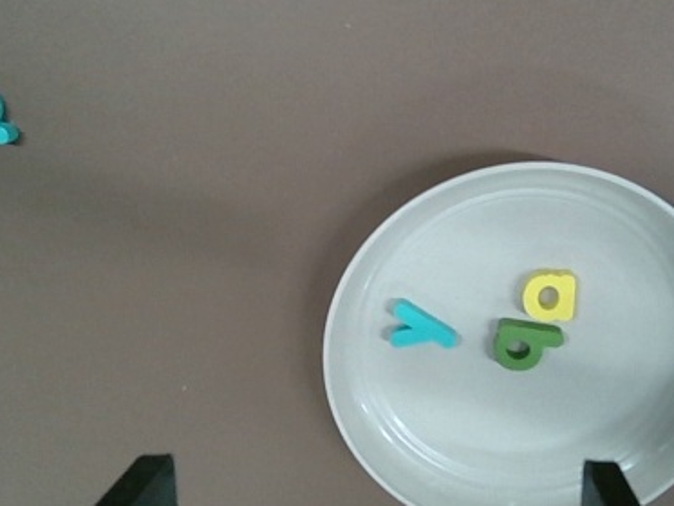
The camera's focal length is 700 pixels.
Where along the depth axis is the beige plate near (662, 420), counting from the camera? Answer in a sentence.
From the viewpoint of this photo, the beige plate near (662, 420) is 342 mm away.
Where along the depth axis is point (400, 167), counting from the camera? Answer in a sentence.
From the viewpoint of this photo, point (400, 167) is 330 mm away.
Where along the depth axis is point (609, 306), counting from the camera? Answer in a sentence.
From the viewpoint of this photo, point (609, 306) is 333 mm away.
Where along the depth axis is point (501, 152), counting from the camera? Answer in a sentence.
From the viewpoint of this photo, point (501, 152) is 321 mm away.
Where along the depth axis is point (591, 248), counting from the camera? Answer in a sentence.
From the viewpoint of this photo, point (591, 248) is 323 mm away.
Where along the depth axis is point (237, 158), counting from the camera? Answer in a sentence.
From the viewpoint of this photo, point (237, 158) is 340 mm away.
